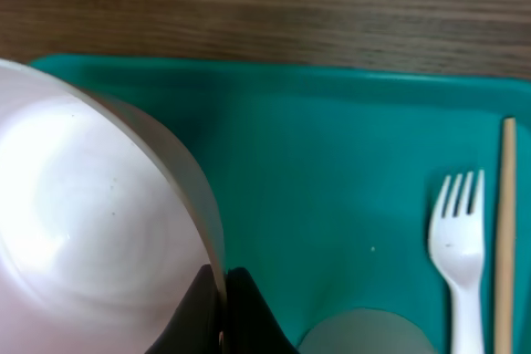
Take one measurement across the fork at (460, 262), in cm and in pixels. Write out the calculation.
Physical size ≈ 2.3 cm
Edge pixels: (433, 262), (483, 262)
Size in the image = 483 − 433 = 50 px
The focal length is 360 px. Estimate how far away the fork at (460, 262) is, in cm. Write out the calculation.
Depth = focal length × physical size ÷ size in the image = 360 × 2.3 ÷ 50 = 16.6 cm
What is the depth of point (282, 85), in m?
0.179
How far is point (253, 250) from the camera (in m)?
0.195
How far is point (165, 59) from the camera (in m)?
0.189
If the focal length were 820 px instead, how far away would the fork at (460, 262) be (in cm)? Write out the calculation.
Depth = focal length × physical size ÷ size in the image = 820 × 2.3 ÷ 50 = 37.7 cm
